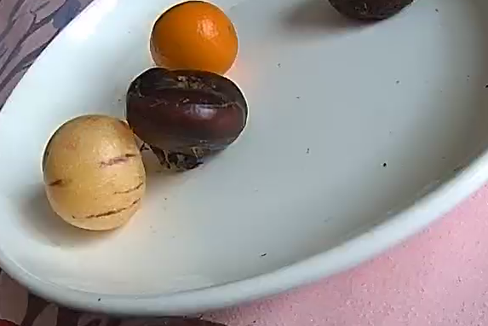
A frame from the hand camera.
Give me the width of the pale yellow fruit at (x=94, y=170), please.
Around 0.035 m
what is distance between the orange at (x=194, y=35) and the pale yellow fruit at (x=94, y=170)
Around 0.076 m
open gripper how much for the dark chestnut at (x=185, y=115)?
Around 0.036 m
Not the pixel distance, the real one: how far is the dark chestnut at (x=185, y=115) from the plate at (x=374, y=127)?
Around 0.062 m
